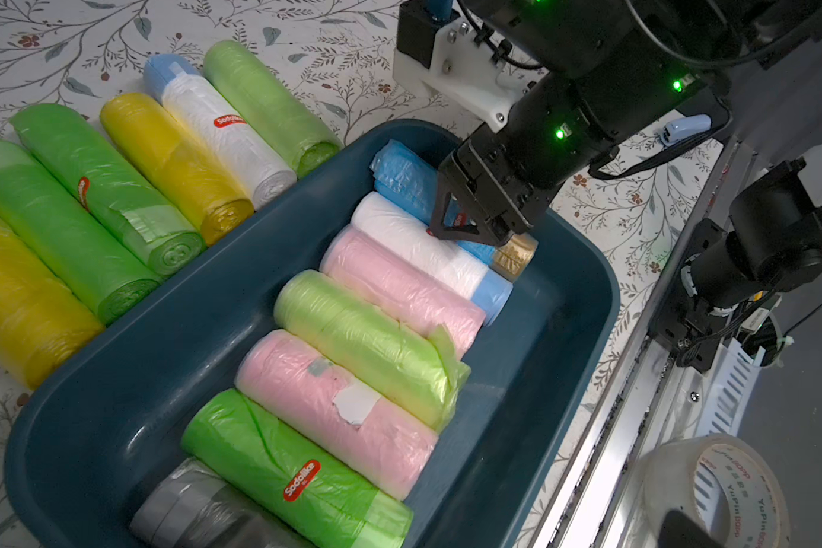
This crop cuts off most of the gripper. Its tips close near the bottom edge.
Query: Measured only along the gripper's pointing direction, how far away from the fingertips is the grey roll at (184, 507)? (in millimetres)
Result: The forward offset of the grey roll at (184, 507) from the gripper's fingertips along the gripper's axis is 86 millimetres.
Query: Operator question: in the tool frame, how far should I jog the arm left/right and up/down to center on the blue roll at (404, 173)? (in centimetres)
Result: The alignment correction needed for the blue roll at (404, 173) in the tool frame is 4.5 centimetres to the left and 2.9 centimetres up.
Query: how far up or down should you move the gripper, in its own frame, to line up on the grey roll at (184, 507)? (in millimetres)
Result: The up/down move of the end effector in its own frame that lines it up with the grey roll at (184, 507) is 103 millimetres down.
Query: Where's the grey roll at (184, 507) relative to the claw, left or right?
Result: The grey roll at (184, 507) is positioned to the gripper's left.
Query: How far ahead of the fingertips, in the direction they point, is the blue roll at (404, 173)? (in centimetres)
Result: The remaining forward travel before the fingers are even with the blue roll at (404, 173) is 29.0 centimetres.
